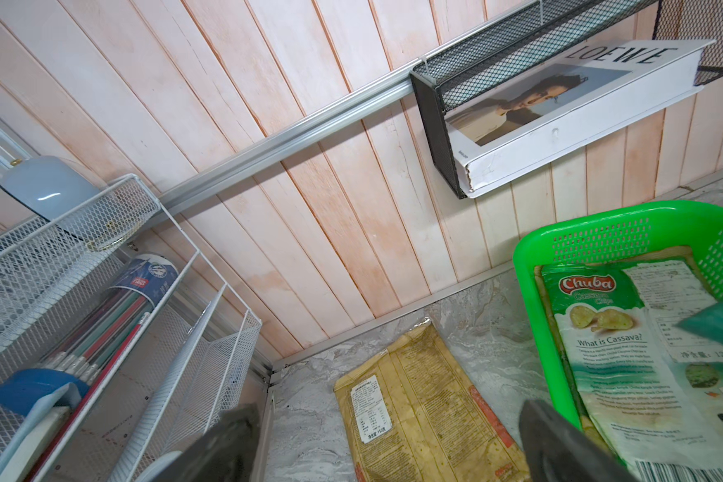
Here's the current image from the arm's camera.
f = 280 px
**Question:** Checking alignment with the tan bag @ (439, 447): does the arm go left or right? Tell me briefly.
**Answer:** Right, no doubt.

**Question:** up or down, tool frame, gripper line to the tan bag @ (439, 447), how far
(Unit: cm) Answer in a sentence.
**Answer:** Nudge it 30.0 centimetres down.

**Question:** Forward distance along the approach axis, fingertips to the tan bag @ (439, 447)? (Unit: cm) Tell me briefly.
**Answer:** Still 16.0 centimetres.

